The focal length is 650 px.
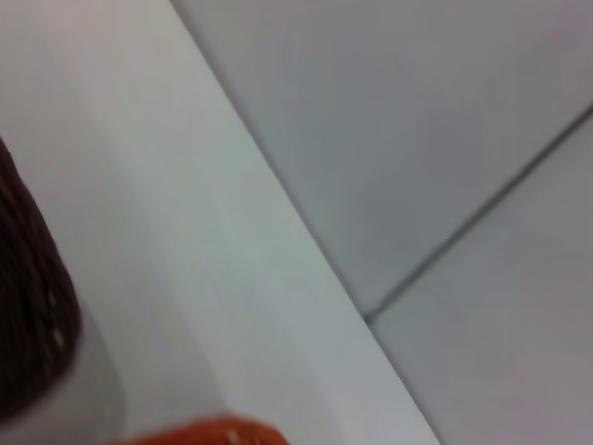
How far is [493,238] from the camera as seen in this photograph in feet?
1.190

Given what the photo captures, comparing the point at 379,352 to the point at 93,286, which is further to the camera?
the point at 379,352

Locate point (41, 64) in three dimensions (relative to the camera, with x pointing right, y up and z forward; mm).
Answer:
(-153, 95, 402)

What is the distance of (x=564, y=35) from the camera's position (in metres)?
0.302

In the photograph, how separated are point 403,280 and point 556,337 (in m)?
0.099

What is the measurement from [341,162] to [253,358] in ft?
0.448

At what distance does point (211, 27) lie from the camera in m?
0.474

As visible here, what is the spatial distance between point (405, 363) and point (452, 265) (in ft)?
0.283

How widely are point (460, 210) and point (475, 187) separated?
18mm

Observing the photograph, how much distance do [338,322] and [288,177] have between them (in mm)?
109

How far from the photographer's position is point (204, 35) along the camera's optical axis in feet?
1.585

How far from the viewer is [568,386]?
0.359 m

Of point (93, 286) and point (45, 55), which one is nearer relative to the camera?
point (93, 286)

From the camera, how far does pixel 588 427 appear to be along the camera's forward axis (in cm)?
35.9

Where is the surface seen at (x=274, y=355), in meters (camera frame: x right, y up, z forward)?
(-0.012, -0.077, 0.380)

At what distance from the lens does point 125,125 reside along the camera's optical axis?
16.19 inches

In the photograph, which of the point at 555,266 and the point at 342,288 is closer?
the point at 555,266

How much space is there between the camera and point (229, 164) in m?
0.441

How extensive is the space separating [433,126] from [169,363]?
0.192m

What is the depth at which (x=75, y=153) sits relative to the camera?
0.381 m

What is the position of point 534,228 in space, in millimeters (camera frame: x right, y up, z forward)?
(126, -3, 344)
